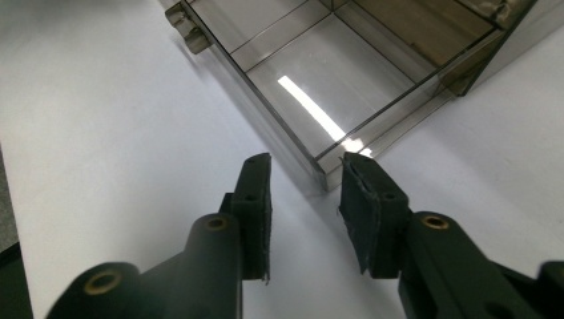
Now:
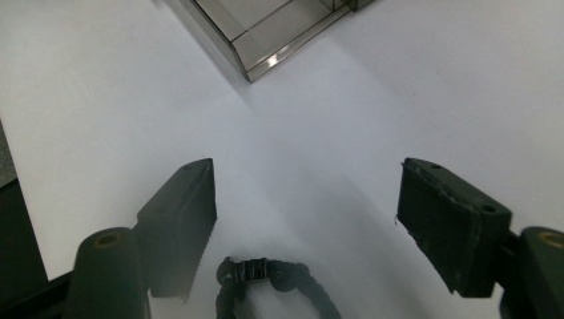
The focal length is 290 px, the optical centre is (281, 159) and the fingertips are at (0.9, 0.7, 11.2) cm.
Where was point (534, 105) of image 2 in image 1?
out of view
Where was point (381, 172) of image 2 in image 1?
out of view
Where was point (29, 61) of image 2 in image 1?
[52, 144]
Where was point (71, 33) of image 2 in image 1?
[100, 110]
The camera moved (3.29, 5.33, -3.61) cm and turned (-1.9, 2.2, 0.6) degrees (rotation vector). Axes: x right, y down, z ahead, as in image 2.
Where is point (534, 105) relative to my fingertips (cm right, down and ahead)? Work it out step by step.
Match in image 1: out of view, so can't triangulate
Estimated depth ≈ 14.1 cm
Right of the camera = (x − centre x) × depth ÷ focal length = (534 − 281) × 14.1 ÷ 290 = 12.3 cm
Down from the camera = (y − centre y) × depth ÷ focal length = (105 − 159) × 14.1 ÷ 290 = -2.6 cm
From the fingertips = (right, down, depth) − fingertips = (12.3, -2.6, 14.1) − (0.9, 0.7, 11.2) = (11.4, -3.3, 2.9) cm
Between the fingers? no
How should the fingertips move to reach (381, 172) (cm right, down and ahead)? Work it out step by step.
Match in image 1: out of view, so can't triangulate
Estimated depth ≈ 14.0 cm
Right of the camera = (x − centre x) × depth ÷ focal length = (381 − 281) × 14.0 ÷ 290 = 4.8 cm
Down from the camera = (y − centre y) × depth ÷ focal length = (172 − 159) × 14.0 ÷ 290 = 0.6 cm
From the fingertips = (right, down, depth) − fingertips = (4.8, 0.6, 14.0) − (0.9, 0.7, 11.2) = (3.9, -0.1, 2.8) cm
Between the fingers? no
